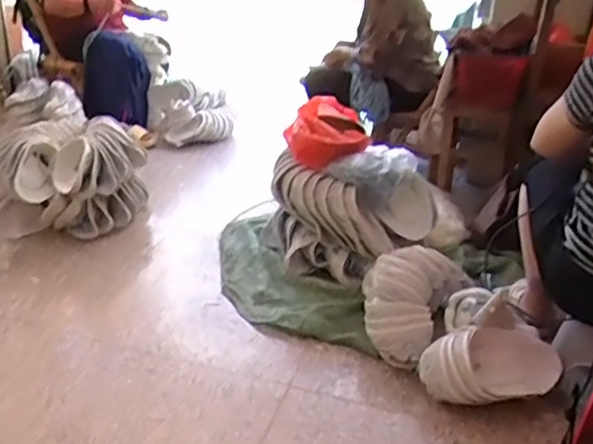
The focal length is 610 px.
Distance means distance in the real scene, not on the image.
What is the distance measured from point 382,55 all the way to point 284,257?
1.18 m

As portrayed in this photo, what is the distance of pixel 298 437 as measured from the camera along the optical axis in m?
1.19

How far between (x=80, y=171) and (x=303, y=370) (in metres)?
0.94

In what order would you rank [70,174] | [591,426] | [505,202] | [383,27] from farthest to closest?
[383,27] > [505,202] > [70,174] > [591,426]

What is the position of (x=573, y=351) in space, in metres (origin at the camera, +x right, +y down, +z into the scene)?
(0.580, 0.272, 1.285)

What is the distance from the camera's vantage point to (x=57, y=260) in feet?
5.87

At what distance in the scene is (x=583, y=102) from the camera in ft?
3.60

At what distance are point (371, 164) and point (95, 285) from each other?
82.2 centimetres

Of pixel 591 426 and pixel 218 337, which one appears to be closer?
pixel 591 426

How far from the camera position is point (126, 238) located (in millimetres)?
1921

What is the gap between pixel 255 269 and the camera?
5.701 feet

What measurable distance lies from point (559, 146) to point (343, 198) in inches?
21.96

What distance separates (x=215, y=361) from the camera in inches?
53.97

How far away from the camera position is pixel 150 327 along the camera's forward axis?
1485mm

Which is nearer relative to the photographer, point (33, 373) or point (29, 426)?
point (29, 426)

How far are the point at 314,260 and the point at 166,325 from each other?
495 millimetres

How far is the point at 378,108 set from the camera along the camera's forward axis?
2.60 meters

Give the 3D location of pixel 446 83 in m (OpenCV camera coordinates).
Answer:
(0.554, -0.514, 2.274)

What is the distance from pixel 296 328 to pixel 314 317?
0.171 feet

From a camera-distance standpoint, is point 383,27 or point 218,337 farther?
point 383,27

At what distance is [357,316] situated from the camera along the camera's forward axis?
4.954 ft

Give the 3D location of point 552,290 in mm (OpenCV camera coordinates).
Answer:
(518, 139, 1242)

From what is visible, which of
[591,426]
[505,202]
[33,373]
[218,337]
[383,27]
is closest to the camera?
[591,426]
